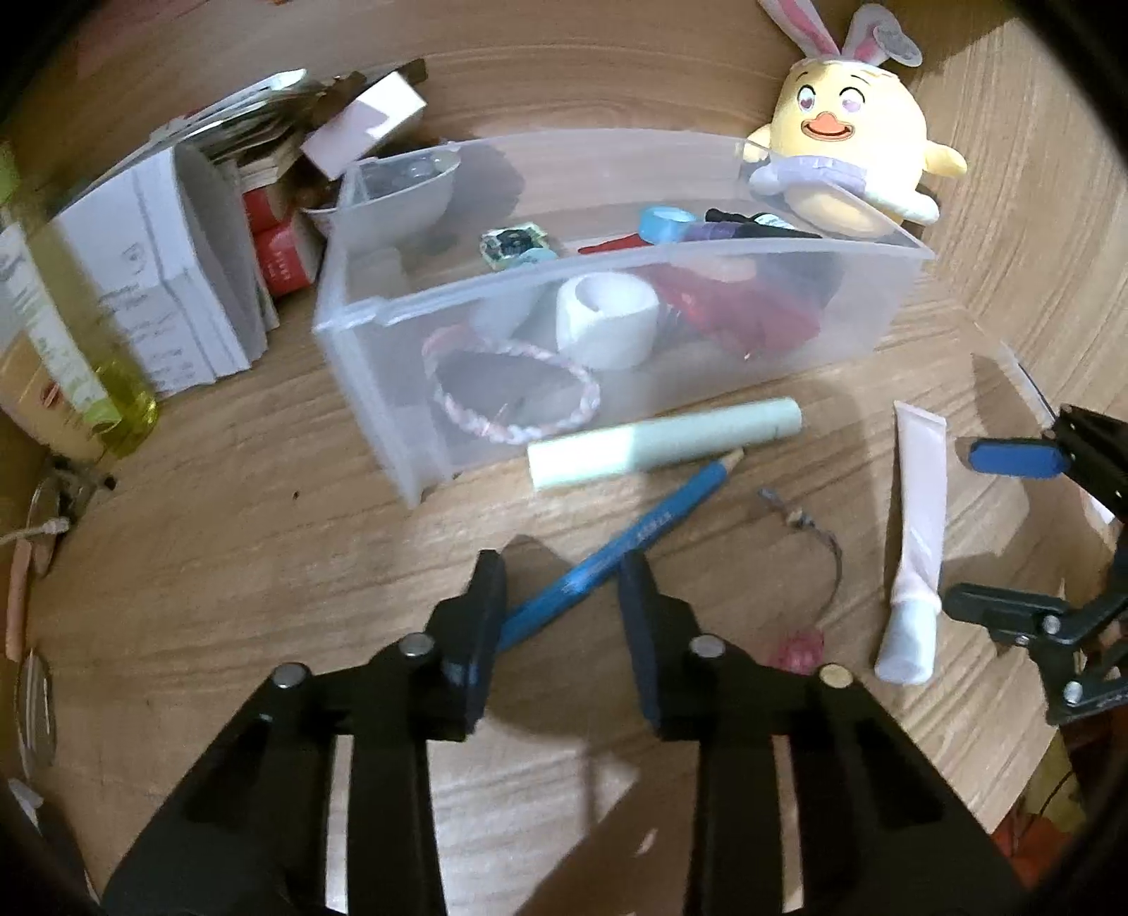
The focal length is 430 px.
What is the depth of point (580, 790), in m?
0.091
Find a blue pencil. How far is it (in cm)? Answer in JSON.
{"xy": [581, 580], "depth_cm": 12.4}
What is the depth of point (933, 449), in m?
0.148
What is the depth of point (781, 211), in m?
0.227
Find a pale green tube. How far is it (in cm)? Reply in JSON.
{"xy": [652, 443], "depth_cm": 14.3}
